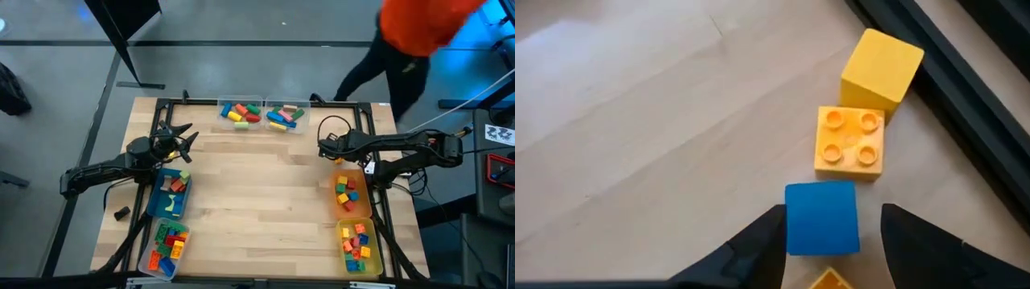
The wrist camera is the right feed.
Q1. 6 cm wide hole, the yellow cube at pixel [881, 68] pass or not
Yes or no?
A1. Yes

Q2. What's the depth of the yellow studded brick at pixel [850, 144] in this frame? Use cm. A rough figure will do.
A2. It's about 14 cm away.

Q3. Can I get the width of the yellow studded brick at pixel [850, 144]? Use cm. A rough figure will do.
A3. Roughly 3 cm.

